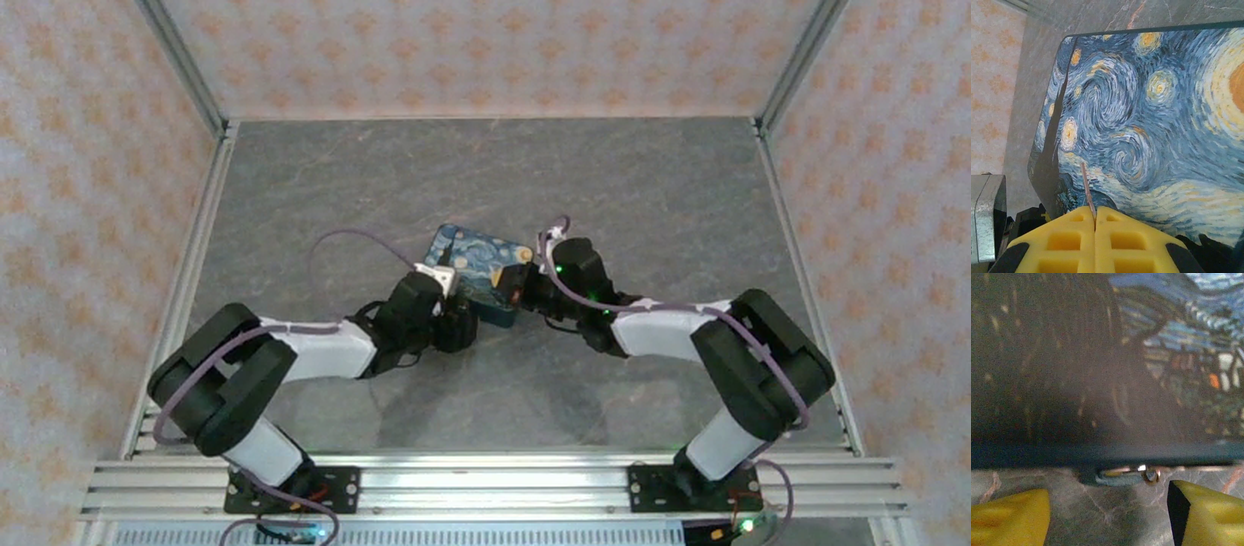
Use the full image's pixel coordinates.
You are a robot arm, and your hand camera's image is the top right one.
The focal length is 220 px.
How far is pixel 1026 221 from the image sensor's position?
0.188m

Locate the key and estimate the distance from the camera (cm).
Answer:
[1087, 185], 12.0 cm

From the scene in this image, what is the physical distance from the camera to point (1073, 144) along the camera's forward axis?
5.49 inches

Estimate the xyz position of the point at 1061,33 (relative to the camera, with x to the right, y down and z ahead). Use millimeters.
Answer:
(-81, -180, 384)

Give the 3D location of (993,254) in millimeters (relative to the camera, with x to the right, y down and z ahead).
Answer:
(-69, 72, 132)

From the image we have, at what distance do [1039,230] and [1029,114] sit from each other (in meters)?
0.420

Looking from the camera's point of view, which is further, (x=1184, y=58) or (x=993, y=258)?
(x=993, y=258)

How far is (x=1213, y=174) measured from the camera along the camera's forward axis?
0.075m

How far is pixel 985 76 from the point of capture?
0.615m

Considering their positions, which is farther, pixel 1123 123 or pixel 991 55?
pixel 991 55

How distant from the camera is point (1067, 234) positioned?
2.83 inches

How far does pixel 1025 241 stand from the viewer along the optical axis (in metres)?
0.064

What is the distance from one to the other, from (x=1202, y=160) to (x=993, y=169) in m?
0.667

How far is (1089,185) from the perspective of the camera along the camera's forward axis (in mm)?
120

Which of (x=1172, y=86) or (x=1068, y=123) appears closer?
(x=1172, y=86)

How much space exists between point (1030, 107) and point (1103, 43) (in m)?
0.366

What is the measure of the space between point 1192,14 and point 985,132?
2.006 ft

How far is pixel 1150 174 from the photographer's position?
9.3cm
